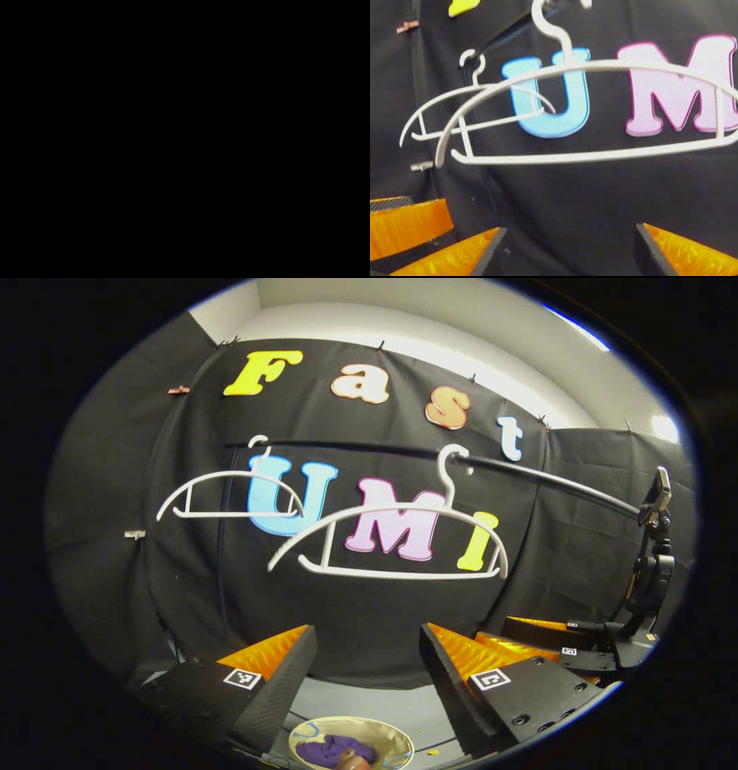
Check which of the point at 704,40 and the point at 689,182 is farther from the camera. The point at 689,182.
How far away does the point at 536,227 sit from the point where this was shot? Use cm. 92.8 centimeters.
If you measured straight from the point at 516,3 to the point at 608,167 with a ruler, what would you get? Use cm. 68.4 centimeters.
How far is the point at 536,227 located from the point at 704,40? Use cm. 89.9 centimeters.
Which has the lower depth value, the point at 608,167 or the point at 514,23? The point at 514,23.
